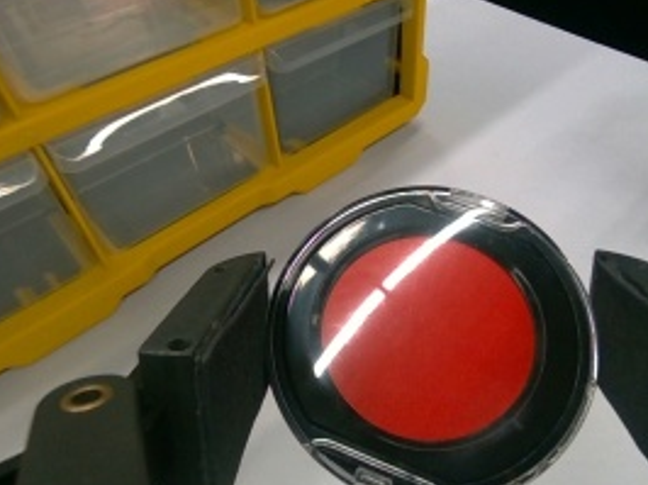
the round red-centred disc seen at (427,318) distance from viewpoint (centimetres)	8.5
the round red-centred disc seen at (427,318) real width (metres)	0.034
